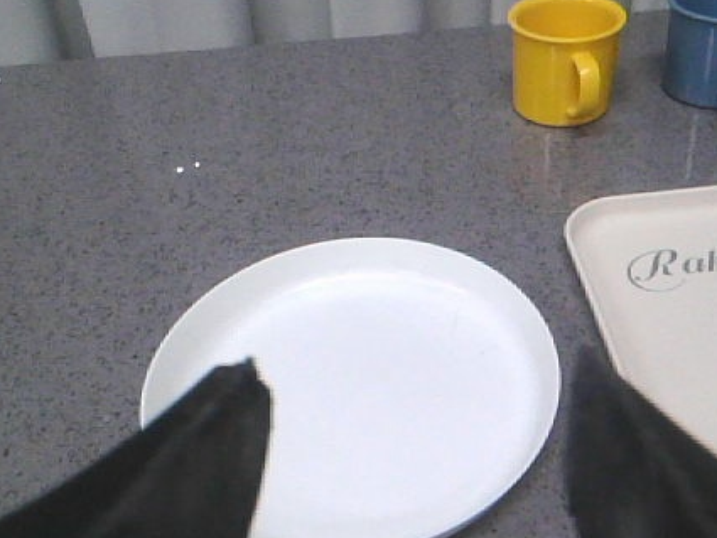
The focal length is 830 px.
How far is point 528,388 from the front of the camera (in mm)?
375

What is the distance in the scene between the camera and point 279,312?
17.07 inches

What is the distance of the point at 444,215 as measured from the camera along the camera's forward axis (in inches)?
19.34

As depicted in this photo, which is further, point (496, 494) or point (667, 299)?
point (667, 299)

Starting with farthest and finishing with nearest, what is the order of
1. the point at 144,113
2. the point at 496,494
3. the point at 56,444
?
the point at 144,113 → the point at 56,444 → the point at 496,494

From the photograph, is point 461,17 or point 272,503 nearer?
point 272,503

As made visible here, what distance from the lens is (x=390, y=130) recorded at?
572mm

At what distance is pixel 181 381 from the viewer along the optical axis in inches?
15.39

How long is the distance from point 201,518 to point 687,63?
0.536m

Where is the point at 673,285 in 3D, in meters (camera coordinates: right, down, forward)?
(0.162, 0.009, 0.417)

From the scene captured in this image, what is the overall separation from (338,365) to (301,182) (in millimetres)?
165

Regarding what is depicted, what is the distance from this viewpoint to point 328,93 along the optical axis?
623 mm

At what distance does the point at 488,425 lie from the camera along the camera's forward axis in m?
0.367

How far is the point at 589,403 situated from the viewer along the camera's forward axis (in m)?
0.108

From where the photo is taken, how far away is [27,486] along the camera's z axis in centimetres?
37.0

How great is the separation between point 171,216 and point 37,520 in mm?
448

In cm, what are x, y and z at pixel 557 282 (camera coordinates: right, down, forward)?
(10.6, 0.7, 43.5)

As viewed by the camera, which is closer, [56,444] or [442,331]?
[56,444]

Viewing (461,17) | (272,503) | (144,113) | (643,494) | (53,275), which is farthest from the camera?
(461,17)

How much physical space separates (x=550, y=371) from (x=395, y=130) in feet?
0.840

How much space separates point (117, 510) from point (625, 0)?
0.706 m

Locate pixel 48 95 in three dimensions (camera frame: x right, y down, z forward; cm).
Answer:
(-23.8, -13.5, 65.6)

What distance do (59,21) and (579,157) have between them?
44.7cm
